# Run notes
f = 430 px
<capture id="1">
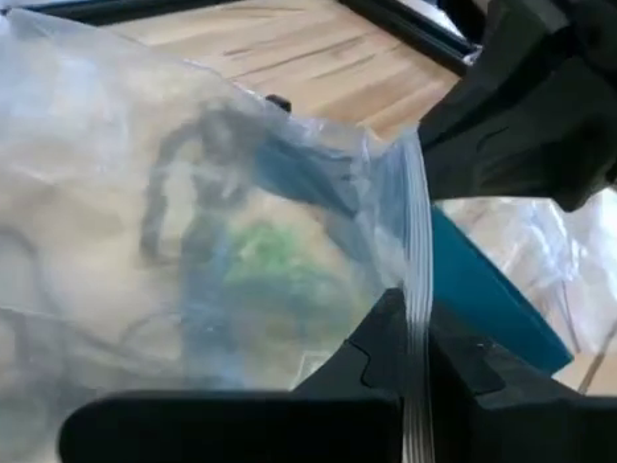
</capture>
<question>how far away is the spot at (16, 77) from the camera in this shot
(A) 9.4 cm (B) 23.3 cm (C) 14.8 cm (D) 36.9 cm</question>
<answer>D</answer>
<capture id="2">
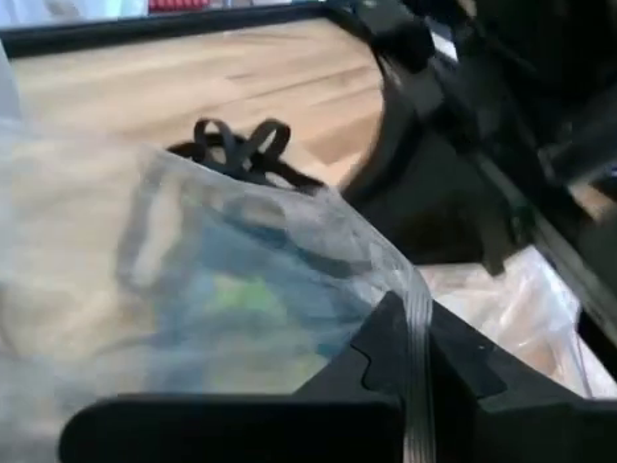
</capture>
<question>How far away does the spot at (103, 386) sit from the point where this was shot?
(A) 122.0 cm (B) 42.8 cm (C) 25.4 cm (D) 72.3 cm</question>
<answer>C</answer>
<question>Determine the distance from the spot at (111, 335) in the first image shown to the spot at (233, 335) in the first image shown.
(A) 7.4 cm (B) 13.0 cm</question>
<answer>A</answer>
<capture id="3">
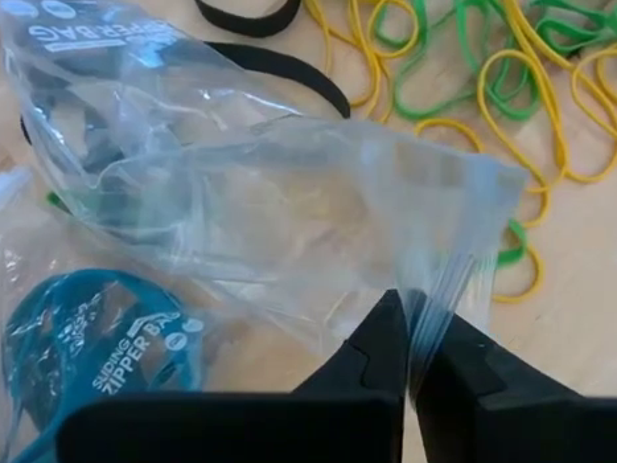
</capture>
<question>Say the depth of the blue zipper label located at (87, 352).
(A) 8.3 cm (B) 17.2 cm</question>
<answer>B</answer>
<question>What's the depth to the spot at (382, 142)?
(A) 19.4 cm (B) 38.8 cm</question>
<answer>A</answer>
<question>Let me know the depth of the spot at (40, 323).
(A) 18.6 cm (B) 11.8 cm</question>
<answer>A</answer>
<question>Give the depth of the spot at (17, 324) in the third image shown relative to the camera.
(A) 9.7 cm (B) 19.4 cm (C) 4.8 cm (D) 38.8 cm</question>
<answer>B</answer>
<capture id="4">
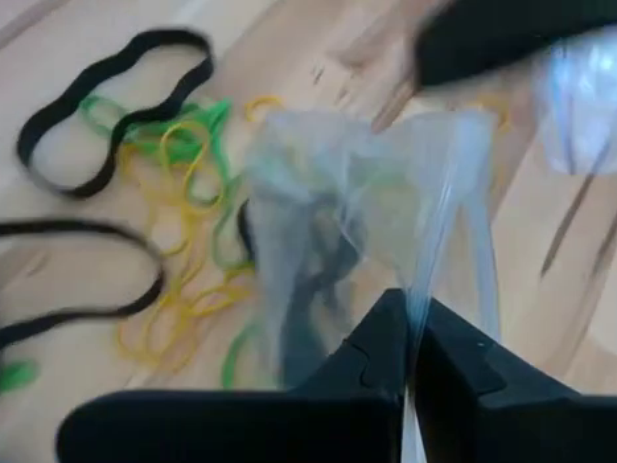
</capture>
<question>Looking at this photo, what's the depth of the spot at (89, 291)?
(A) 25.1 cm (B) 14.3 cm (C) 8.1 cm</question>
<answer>A</answer>
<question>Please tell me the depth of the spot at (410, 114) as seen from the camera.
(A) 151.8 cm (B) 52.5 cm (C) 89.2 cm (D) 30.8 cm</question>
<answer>D</answer>
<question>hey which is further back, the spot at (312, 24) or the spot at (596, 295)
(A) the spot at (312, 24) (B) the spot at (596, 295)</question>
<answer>A</answer>
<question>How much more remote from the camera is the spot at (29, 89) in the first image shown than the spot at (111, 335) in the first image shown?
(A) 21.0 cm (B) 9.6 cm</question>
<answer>B</answer>
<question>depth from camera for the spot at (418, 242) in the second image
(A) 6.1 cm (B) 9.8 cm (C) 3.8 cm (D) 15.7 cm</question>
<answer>D</answer>
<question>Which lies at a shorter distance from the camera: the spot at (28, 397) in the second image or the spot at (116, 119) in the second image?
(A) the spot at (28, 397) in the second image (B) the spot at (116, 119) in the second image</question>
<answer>A</answer>
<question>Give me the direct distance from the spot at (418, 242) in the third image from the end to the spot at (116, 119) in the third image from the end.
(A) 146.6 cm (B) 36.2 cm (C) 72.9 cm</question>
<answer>B</answer>
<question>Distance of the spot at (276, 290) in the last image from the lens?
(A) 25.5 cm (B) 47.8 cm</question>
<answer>A</answer>
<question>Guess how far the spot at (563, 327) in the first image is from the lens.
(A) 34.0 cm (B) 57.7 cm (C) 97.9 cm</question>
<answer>A</answer>
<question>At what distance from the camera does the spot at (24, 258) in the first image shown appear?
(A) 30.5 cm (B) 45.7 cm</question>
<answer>A</answer>
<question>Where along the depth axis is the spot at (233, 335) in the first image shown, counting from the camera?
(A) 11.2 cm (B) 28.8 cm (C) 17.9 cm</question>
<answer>B</answer>
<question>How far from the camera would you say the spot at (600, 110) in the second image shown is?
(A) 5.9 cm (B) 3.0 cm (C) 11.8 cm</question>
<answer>C</answer>
